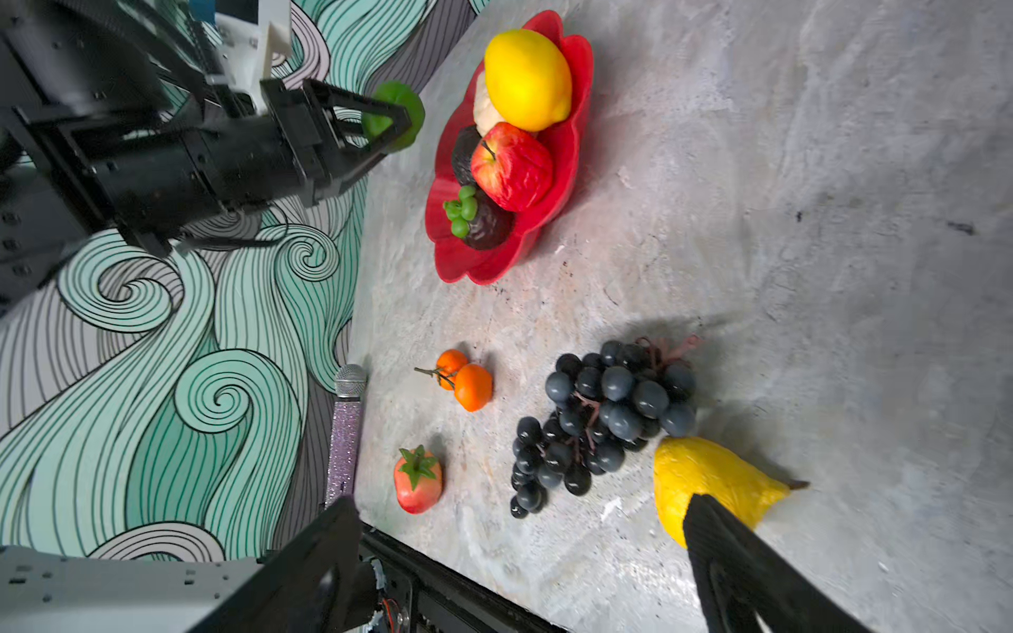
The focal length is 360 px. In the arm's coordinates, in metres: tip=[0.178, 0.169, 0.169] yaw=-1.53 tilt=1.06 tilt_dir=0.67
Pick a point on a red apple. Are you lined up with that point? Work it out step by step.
Red apple: pixel (512, 161)
Where the gripper would land, going straight down: (693, 478)
Error right in the image ≈ -0.114 m
Error up in the image ≈ 0.231 m
Image right, in the arm's axes = (cos(yaw), sin(yaw)) = (cos(-1.53), sin(-1.53)) = (0.041, -0.999)
Image up, in the arm's axes = (-sin(yaw), cos(yaw)) = (0.999, 0.041)
Move = error right × image right + error up × image up = -0.114 × (0.041, -0.999) + 0.231 × (0.999, 0.041) = (0.226, 0.123) m
Goal = tip + move = (0.178, 0.169) + (0.226, 0.123) = (0.404, 0.292) m
Distance to move = √(0.226² + 0.123²) = 0.257 m
Lined up (within 0.02 m)? 0.257 ≥ 0.02, so no
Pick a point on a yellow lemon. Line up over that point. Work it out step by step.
Yellow lemon: pixel (529, 82)
Where the gripper would land, going straight down: (693, 478)
Error right in the image ≈ -0.077 m
Error up in the image ≈ 0.274 m
Image right, in the arm's axes = (cos(yaw), sin(yaw)) = (cos(-1.53), sin(-1.53)) = (0.041, -0.999)
Image up, in the arm's axes = (-sin(yaw), cos(yaw)) = (0.999, 0.041)
Move = error right × image right + error up × image up = -0.077 × (0.041, -0.999) + 0.274 × (0.999, 0.041) = (0.271, 0.088) m
Goal = tip + move = (0.178, 0.169) + (0.271, 0.088) = (0.449, 0.257) m
Distance to move = √(0.271² + 0.088²) = 0.285 m
Lined up to begin with (within 0.02 m)? 0.285 ≥ 0.02, so no
